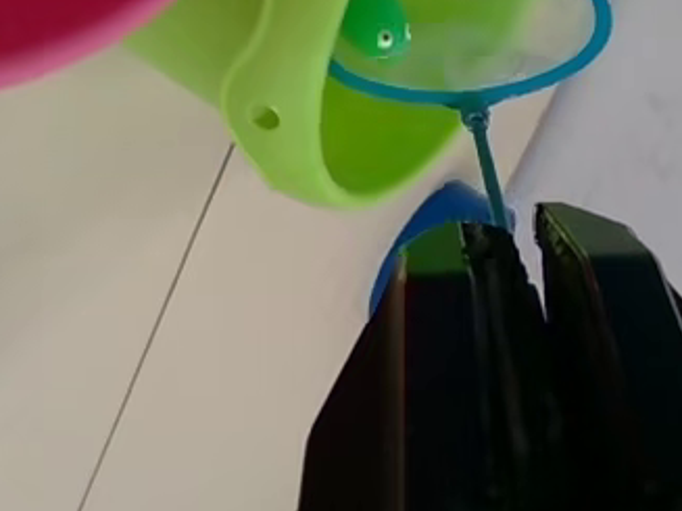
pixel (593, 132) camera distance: 66.3cm.
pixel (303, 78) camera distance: 18.2cm.
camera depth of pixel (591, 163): 66.7cm.
